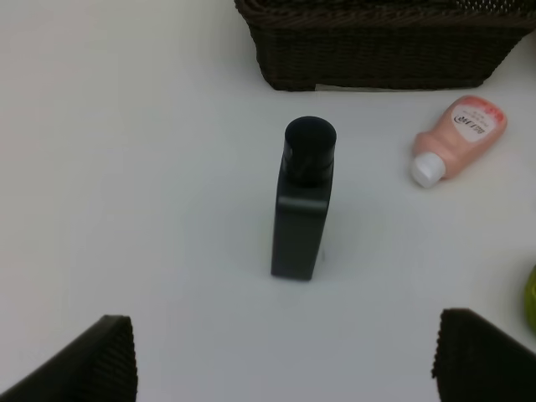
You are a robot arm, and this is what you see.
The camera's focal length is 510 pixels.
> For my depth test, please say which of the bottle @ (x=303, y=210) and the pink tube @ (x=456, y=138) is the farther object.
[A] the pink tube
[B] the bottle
A
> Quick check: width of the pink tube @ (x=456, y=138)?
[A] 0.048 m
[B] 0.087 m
A
